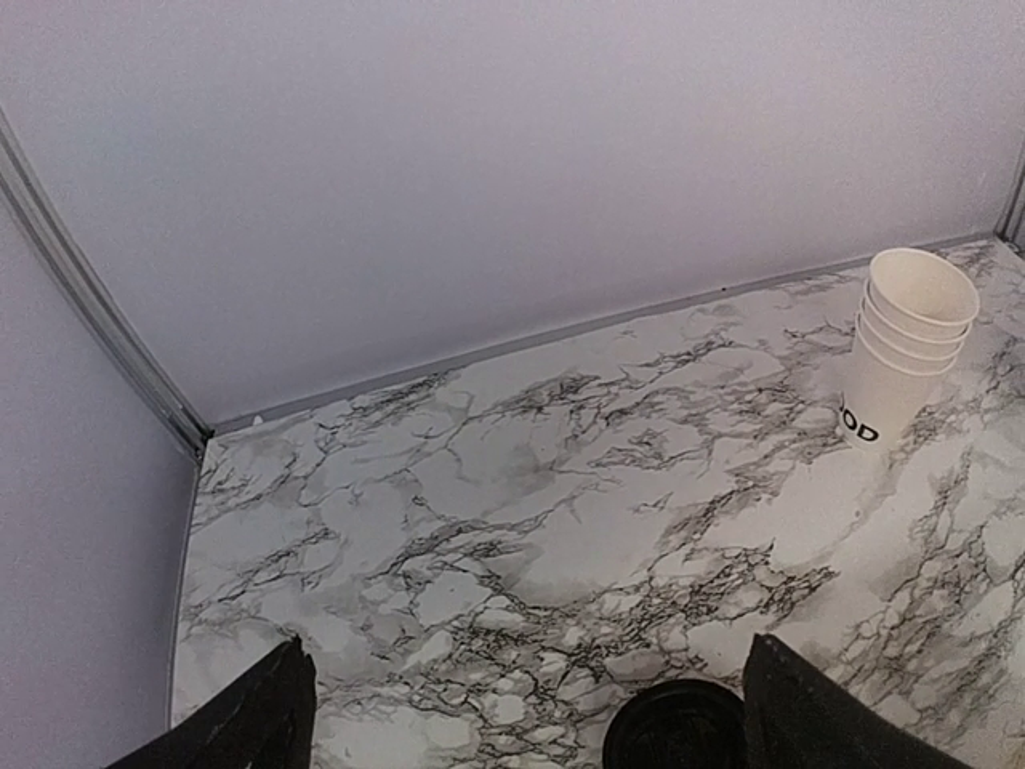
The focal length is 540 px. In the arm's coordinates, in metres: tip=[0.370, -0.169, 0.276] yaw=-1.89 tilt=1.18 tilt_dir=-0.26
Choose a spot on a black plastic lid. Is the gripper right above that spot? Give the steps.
Black plastic lid: at (681, 724)
Where the gripper would land: (589, 763)
Gap right in the picture ~ 0.057 m
Gap up in the picture ~ 0.016 m
Picture right, in the arm's axes = (cos(yaw), sin(yaw)) = (cos(-1.89), sin(-1.89)) = (-0.314, -0.949)
Picture up, in the arm's axes = (-sin(yaw), cos(yaw)) = (0.949, -0.314)
Move = gap right * picture right + gap up * picture up = 0.057 * (-0.314, -0.949) + 0.016 * (0.949, -0.314) = (-0.003, -0.059) m
Target = tip + move = (0.370, -0.169) + (-0.003, -0.059) = (0.367, -0.228) m
Distance to move = sqrt((-0.003)**2 + (-0.059)**2) = 0.059 m
Lined up (within 0.02 m)? 0.059 >= 0.02, so no
